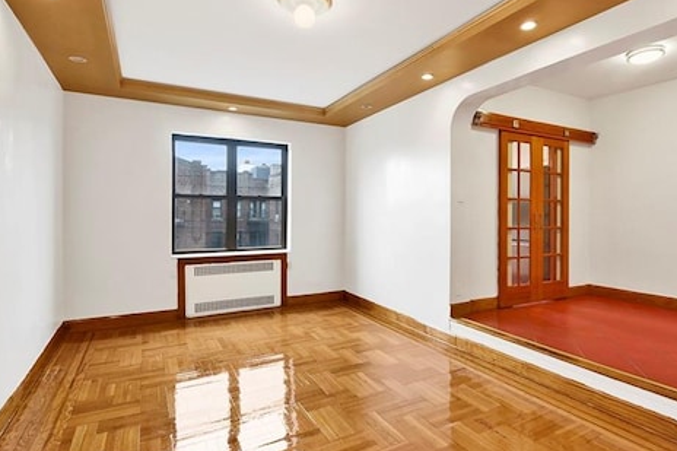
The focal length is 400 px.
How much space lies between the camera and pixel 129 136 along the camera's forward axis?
199 inches

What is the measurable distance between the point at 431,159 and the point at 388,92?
901 millimetres

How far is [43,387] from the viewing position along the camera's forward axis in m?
3.39

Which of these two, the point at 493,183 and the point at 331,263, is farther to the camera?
the point at 331,263

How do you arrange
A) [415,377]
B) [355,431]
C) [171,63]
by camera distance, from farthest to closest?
[171,63] → [415,377] → [355,431]

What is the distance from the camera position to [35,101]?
355 cm

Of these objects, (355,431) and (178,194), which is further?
(178,194)

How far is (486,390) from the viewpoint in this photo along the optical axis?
2.98 m

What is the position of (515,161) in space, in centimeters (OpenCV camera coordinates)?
(219, -79, 468)

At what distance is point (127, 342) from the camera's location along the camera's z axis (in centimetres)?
449

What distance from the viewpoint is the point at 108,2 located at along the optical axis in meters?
2.89

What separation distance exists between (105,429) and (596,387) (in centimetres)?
322

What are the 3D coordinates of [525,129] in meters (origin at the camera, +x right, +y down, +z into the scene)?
(2.32, -1.18, 4.67)

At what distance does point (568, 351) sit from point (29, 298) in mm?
4221

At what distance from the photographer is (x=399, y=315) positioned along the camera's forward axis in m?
4.78

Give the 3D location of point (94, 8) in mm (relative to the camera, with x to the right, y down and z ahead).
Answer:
(-1561, -1416, 2802)

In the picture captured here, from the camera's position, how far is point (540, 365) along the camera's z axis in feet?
9.99

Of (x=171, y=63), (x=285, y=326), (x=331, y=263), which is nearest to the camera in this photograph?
(x=171, y=63)

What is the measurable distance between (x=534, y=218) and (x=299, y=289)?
3369 mm

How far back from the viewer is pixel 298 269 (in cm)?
593

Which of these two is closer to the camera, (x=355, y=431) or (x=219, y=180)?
(x=355, y=431)

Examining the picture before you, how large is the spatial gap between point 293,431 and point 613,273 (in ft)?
15.4

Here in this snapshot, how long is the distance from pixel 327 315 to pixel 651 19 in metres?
4.45
